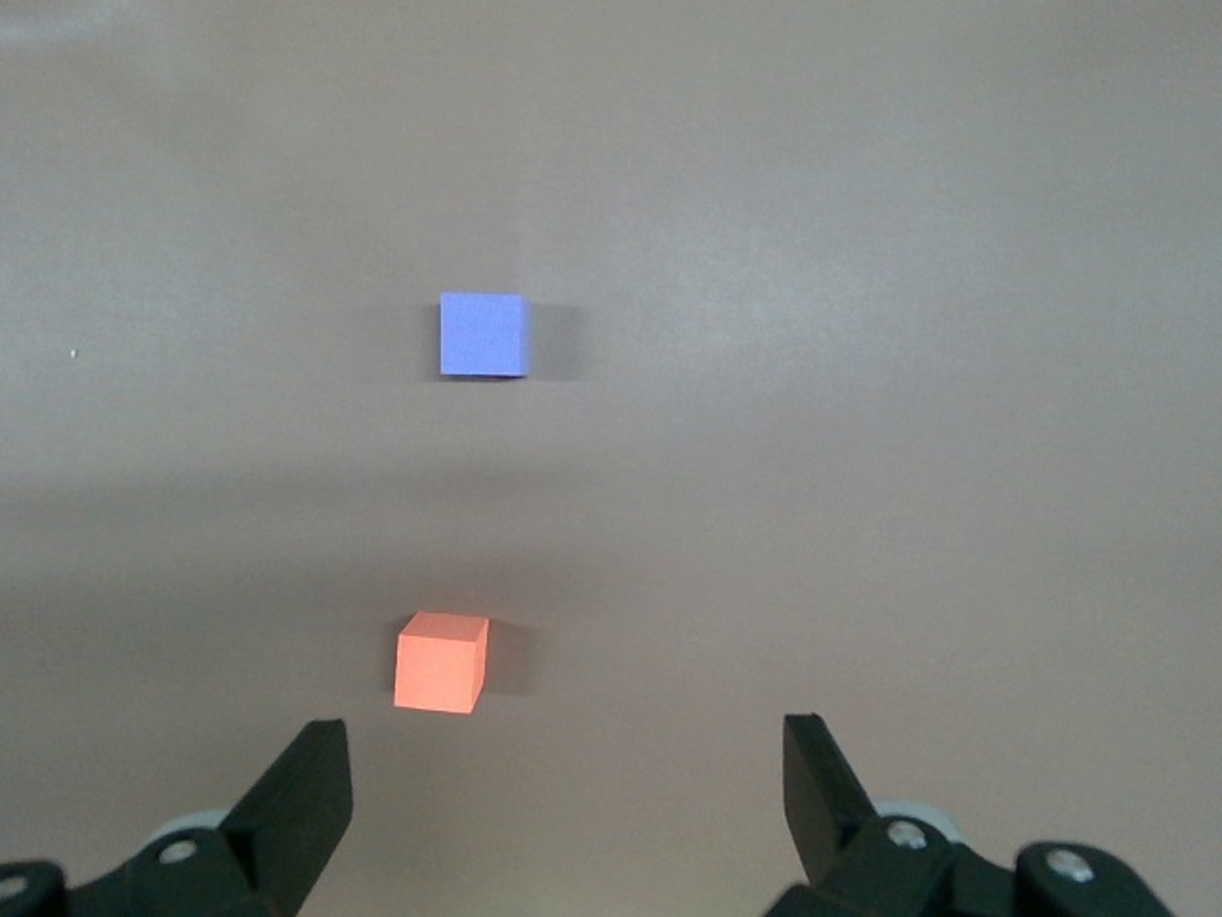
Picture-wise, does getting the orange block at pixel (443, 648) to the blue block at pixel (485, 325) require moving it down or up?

up

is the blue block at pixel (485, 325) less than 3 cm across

no

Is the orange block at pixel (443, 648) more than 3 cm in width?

yes

